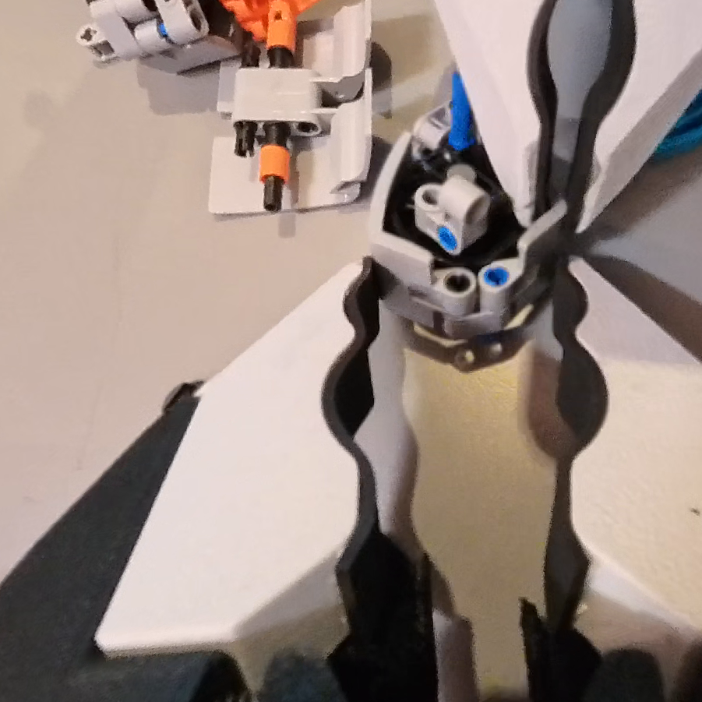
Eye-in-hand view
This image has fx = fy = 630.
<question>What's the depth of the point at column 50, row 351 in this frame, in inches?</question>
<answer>7.5 in</answer>
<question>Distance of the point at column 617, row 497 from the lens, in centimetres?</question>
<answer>7.2 cm</answer>
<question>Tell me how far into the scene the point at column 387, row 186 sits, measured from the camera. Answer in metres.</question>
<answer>0.132 m</answer>
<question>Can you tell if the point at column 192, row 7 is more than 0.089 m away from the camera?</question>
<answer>yes</answer>
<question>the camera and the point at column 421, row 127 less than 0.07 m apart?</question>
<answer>no</answer>
